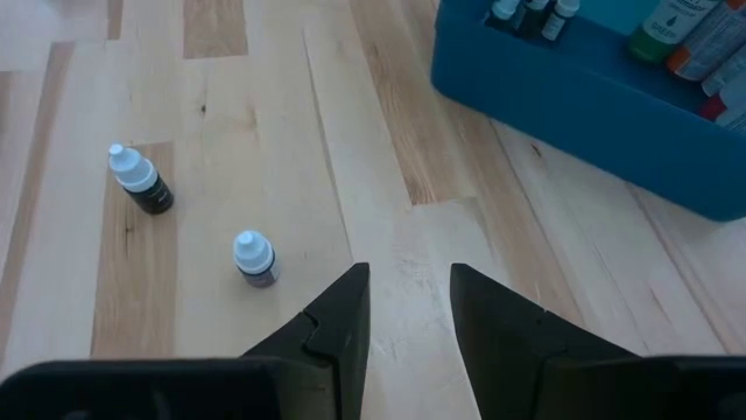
<question>If paper is unrolled rightward across the image from beyond both, which of the small bottle at (x=254, y=260) or the white cap at (x=135, y=173) vanishes under it second?</question>
<answer>the small bottle</answer>
<question>Which way would a fan aimed from the small bottle at (x=254, y=260) at the white cap at (x=135, y=173) push the air, right or left as seen by the camera?</question>
<answer>left</answer>
